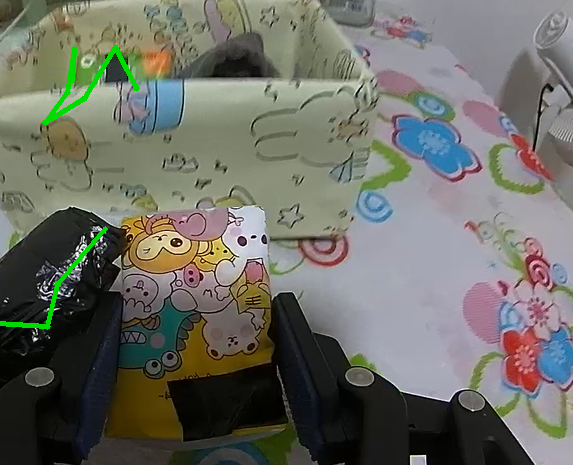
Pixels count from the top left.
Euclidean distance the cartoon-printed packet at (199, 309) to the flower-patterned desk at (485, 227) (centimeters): 21.3
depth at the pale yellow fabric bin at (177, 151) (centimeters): 15.6
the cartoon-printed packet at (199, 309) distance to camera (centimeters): 10.8
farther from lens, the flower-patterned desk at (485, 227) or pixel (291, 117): flower-patterned desk at (485, 227)
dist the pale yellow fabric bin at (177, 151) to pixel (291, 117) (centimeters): 5.0
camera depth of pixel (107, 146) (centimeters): 14.5
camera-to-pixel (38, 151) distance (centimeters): 14.2
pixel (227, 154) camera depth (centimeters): 16.1
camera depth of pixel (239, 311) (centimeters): 11.0
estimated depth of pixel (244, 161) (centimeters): 16.6
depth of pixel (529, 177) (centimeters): 28.8
